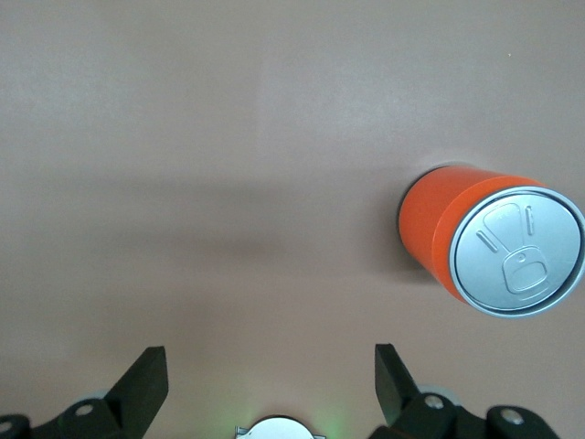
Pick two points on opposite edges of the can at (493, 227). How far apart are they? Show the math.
Physical size ≈ 17.0 cm
Edge pixels: (478, 309), (504, 174)
Size in pixels = √((504 - 478)² + (309 - 174)²) = 137 px
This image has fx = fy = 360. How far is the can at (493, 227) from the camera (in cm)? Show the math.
Depth = focal length · physical size / size in pixels = 360 · 17.0 / 137 = 44.7 cm
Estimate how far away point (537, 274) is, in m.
0.425
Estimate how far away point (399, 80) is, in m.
0.568
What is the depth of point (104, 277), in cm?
66.2
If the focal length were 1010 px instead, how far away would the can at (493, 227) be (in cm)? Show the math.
Depth = focal length · physical size / size in pixels = 1010 · 17.0 / 137 = 125.3 cm
